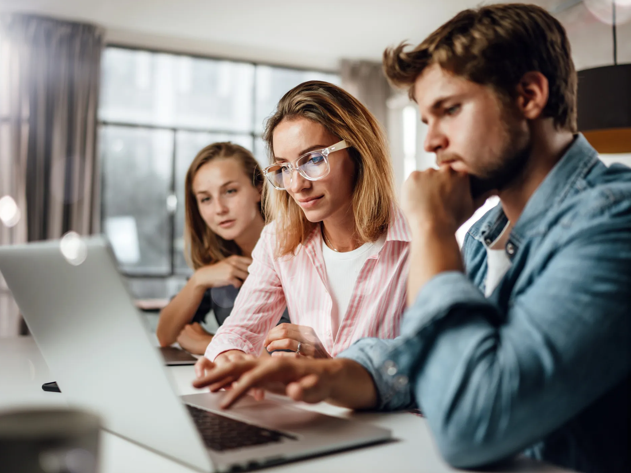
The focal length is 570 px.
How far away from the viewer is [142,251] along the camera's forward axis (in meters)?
5.12

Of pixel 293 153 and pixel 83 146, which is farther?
pixel 83 146

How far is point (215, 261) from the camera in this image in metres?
2.16

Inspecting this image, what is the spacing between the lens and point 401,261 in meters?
1.36

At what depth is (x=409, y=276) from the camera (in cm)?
71

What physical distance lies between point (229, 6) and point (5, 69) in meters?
1.90

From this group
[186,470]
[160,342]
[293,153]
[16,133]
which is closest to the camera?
[186,470]

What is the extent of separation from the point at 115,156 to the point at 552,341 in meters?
4.97

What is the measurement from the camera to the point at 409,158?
5.94 metres

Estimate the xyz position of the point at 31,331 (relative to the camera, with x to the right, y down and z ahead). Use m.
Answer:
(-0.41, 0.14, 0.83)

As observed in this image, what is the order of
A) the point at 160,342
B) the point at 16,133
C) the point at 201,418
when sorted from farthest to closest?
the point at 16,133 → the point at 160,342 → the point at 201,418

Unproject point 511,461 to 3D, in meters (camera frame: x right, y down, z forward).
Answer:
(0.22, 0.25, 0.62)

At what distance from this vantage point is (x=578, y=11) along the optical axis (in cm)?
411

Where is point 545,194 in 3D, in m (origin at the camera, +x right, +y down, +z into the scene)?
(0.32, -0.06, 0.79)

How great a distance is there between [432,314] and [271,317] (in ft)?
2.94

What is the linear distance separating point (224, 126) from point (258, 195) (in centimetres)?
350

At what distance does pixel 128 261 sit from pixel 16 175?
3.73ft

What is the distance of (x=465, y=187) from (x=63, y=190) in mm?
4537

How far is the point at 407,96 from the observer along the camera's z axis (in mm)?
1007

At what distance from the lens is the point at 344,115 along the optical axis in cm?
144

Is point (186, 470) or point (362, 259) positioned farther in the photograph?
point (362, 259)

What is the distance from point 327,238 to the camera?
5.01 feet

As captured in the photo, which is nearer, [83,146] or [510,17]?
[510,17]
